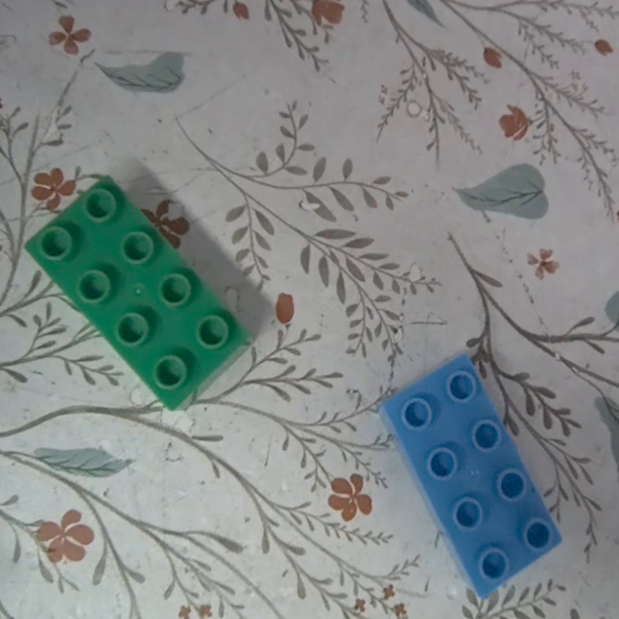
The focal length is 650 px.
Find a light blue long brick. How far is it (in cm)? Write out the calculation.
Location: (471, 472)
Opposite edges: (422, 378), (521, 570)
Size in pixels = sqrt((521 - 422)^2 + (570 - 378)^2) = 216 px
Physical size: about 6.4 cm
Distance = focal length * physical size / size in pixels = 650 * 6.4 / 216 = 19.3 cm
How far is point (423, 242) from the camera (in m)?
0.23
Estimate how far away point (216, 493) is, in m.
0.21
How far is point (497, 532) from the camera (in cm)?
20.2
